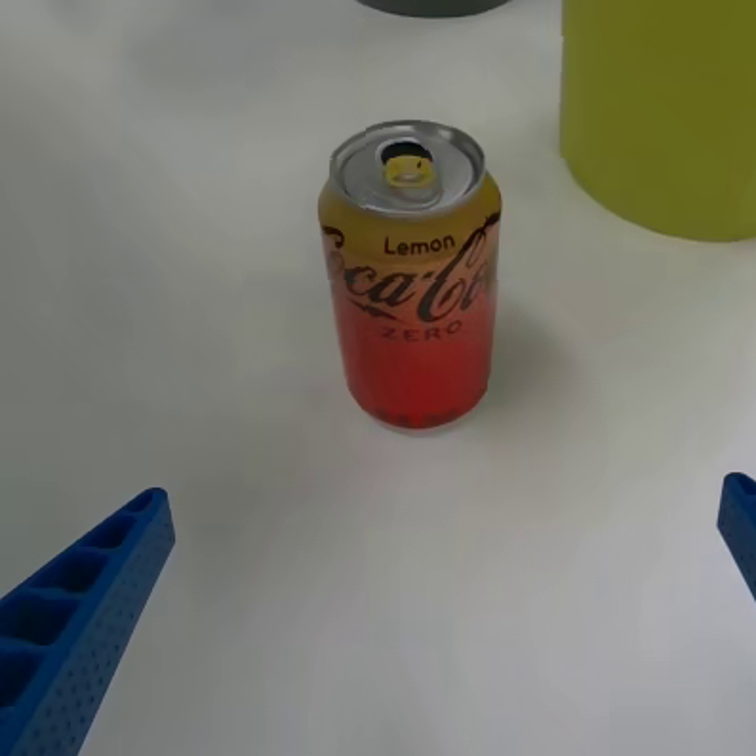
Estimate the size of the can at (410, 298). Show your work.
Actual size ≈ 12.9 cm
Edge pixels: (410, 120), (410, 429)
Size in the image = 429 − 120 = 309 px
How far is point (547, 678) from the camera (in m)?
0.259
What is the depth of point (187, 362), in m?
0.354
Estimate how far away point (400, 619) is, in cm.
27.2
